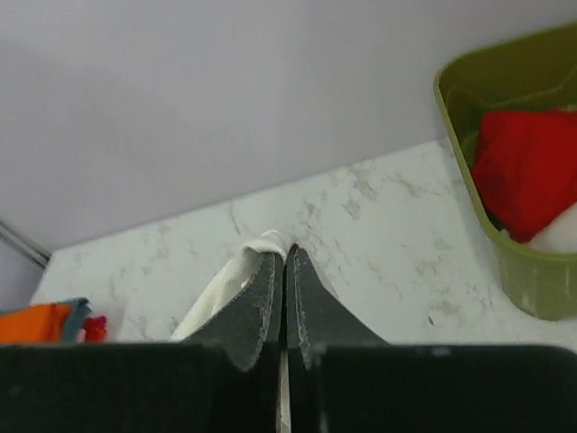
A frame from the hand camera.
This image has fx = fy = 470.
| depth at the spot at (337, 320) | 9 centimetres |
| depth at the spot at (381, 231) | 75 centimetres |
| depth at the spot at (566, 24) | 63 centimetres |
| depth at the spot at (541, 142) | 58 centimetres |
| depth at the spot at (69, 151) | 87 centimetres |
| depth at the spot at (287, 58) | 71 centimetres |
